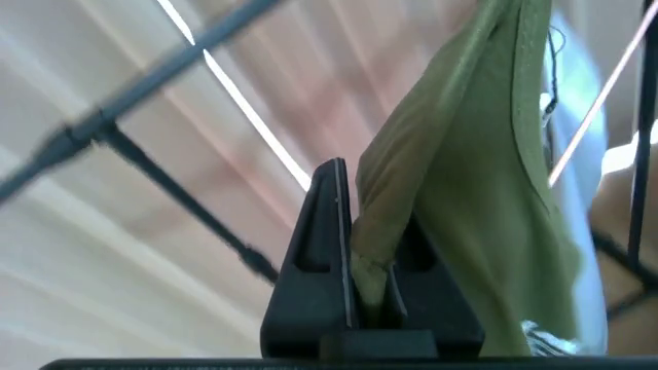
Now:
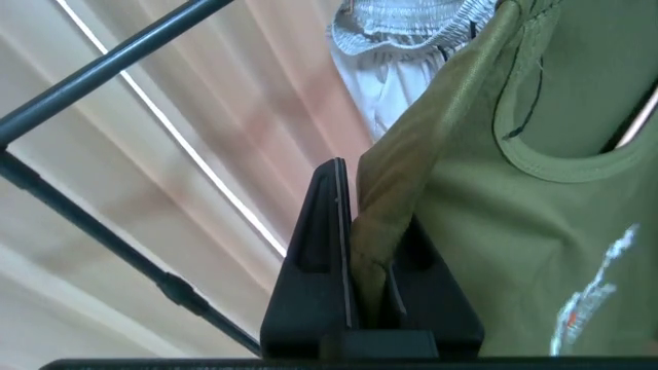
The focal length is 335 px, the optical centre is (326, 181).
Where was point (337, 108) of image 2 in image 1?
[405, 84]
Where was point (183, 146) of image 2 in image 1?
[255, 123]
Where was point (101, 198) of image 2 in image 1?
[180, 172]
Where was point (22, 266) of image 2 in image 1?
[114, 232]
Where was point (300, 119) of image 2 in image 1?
[367, 96]
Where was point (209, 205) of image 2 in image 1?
[276, 180]
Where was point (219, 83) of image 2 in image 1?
[290, 61]
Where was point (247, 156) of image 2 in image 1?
[313, 133]
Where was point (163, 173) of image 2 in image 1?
[234, 149]
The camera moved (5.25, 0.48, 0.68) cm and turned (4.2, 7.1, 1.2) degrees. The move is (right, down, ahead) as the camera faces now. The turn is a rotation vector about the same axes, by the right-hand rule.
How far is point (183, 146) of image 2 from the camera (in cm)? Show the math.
Match in image 1: (255, 123)
Lens distortion: small
With the camera's turn undone = (255, 123) rotated by (-4.2, -7.1, -1.2) degrees = (210, 148)
Disparity in x = 210 − 183 = 27 px
Pixels from centre = 210 − 326 = -116 px
Depth = (focal length × move right − pixels from centre × move ahead) / disparity = (335 × 5.25 − (-116) × 0.68) / 27 = (1758.75 − (-78.88)) / 27 = 1837.63 / 27 = 68.1 cm
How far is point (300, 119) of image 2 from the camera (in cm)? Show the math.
Match in image 1: (367, 96)
Lens distortion: small
With the camera's turn undone = (367, 96) rotated by (-4.2, -7.1, -1.2) degrees = (323, 122)
Disparity in x = 323 − 300 = 23 px
Pixels from centre = 323 − 326 = -3 px
Depth = (focal length × move right − pixels from centre × move ahead) / disparity = (335 × 5.25 − (-3) × 0.68) / 23 = (1758.75 − (-2.04)) / 23 = 1760.79 / 23 = 76.6 cm
